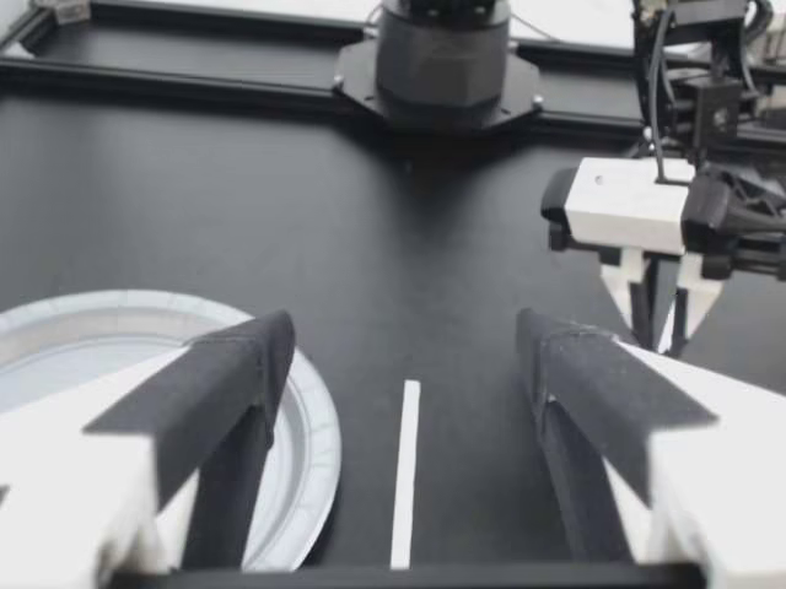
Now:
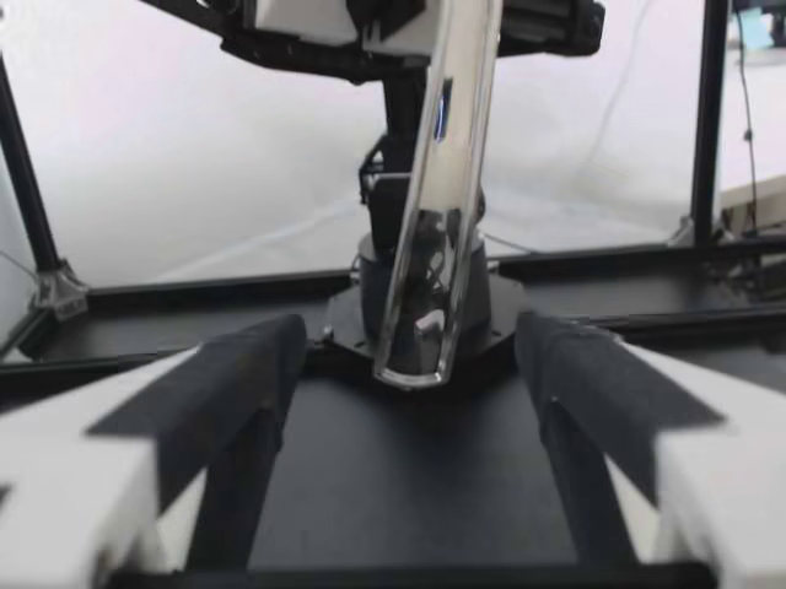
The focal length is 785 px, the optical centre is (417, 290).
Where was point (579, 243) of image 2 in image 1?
[601, 39]
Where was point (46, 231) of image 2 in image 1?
out of view
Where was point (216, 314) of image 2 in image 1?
[224, 45]
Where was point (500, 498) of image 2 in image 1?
[483, 262]
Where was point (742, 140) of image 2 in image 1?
out of view
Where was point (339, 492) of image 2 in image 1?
[332, 232]
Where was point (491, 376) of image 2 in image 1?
[492, 152]
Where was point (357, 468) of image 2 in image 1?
[352, 214]
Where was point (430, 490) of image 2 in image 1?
[419, 244]
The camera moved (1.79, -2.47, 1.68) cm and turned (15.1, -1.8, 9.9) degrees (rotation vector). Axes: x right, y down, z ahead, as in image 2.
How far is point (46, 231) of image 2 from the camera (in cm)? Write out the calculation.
Match in image 1: out of view, so can't triangulate
Depth ≈ 86.1 cm
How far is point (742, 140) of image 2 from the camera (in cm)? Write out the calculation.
Match in image 1: out of view, so can't triangulate
Depth ≈ 115.2 cm
